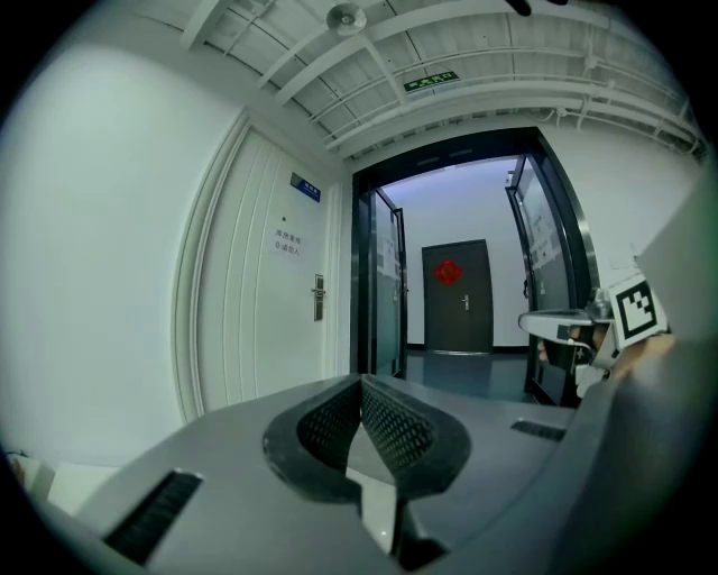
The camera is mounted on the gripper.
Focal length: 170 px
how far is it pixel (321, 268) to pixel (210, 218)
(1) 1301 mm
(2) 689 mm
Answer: (2) 689 mm
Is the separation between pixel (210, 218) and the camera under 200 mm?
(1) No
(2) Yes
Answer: (1) No
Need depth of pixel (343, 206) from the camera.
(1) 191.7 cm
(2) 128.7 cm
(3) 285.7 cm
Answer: (2) 128.7 cm
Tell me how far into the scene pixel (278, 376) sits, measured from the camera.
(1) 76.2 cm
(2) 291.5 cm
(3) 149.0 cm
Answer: (1) 76.2 cm
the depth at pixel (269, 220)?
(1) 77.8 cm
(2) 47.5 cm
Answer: (1) 77.8 cm
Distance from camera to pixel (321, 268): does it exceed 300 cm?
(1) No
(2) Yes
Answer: (1) No
